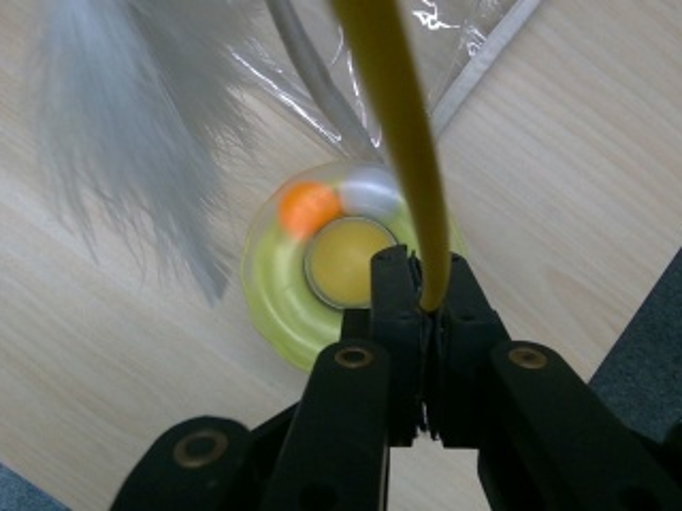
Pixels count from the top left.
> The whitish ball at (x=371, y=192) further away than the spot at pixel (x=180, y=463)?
Yes.
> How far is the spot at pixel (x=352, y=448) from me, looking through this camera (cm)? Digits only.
5.5
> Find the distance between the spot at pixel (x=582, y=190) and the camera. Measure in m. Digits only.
0.255
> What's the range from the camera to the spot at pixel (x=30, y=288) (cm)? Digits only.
25.1
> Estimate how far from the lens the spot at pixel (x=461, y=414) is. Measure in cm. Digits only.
8.1
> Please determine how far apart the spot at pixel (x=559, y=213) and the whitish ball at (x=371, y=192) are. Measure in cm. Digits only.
14.3
